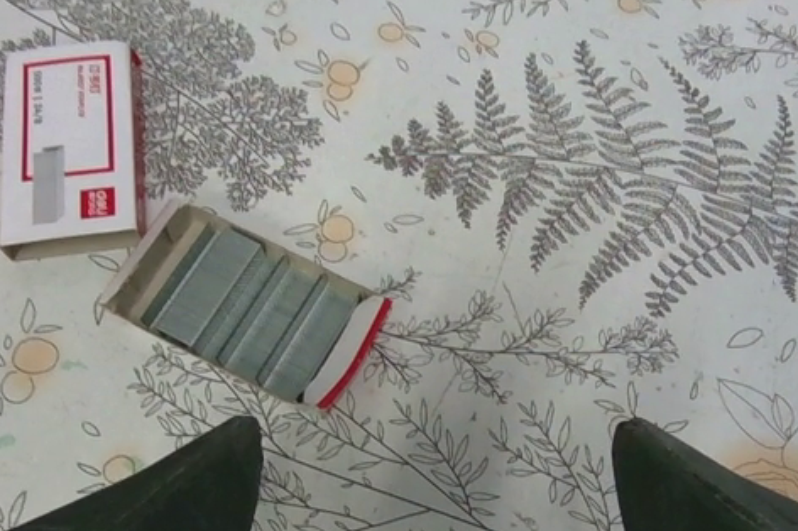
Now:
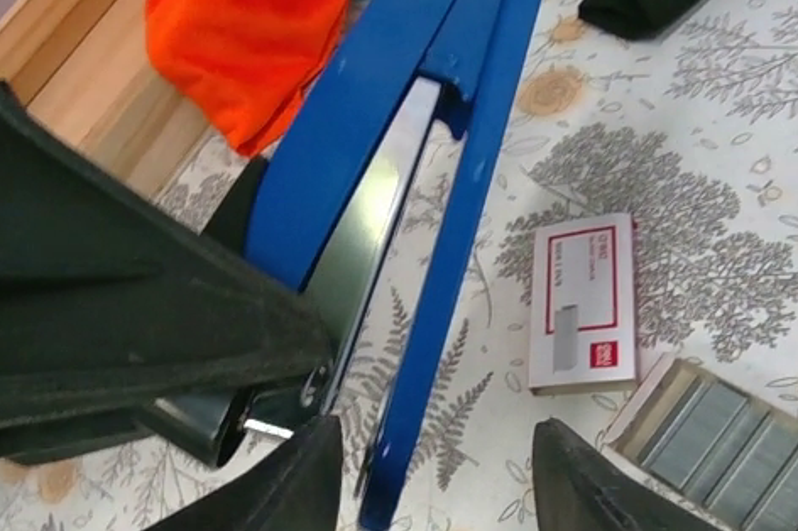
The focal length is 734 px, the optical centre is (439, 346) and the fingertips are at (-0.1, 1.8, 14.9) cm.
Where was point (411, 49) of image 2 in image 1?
out of view
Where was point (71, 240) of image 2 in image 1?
out of view
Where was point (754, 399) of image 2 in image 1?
[270, 246]
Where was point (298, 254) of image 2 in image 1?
out of view
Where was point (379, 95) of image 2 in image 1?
out of view
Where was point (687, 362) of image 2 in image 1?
[200, 212]
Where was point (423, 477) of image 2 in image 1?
out of view
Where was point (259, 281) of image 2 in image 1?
out of view
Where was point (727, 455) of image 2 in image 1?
[242, 307]
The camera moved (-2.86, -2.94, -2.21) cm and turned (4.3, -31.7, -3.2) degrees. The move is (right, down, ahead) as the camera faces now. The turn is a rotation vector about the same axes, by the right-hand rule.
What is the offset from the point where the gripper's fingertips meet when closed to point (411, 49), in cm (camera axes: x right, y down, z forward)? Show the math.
Match in image 1: out of view, so can't triangulate
Depth by eye ≈ 16.9 cm
Right of the camera = (x - centre x) * depth / focal length = (411 - 439) * 16.9 / 734 = -0.6 cm
Down from the camera = (y - centre y) * depth / focal length = (49 - 346) * 16.9 / 734 = -6.8 cm
Offset = (right, down, depth) - fingertips = (-0.6, -6.8, 16.9) - (-0.1, 1.8, 14.9) = (-0.5, -8.6, 2.0) cm
Would the fingertips close on that exact spot? no
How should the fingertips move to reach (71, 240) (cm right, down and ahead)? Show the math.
Match in image 1: out of view, so can't triangulate
Depth by eye ≈ 14.1 cm
Right of the camera = (x - centre x) * depth / focal length = (71 - 439) * 14.1 / 734 = -7.1 cm
Down from the camera = (y - centre y) * depth / focal length = (240 - 346) * 14.1 / 734 = -2.0 cm
Offset = (right, down, depth) - fingertips = (-7.1, -2.0, 14.1) - (-0.1, 1.8, 14.9) = (-7.0, -3.8, -0.8) cm
Would the fingertips close on that exact spot? no
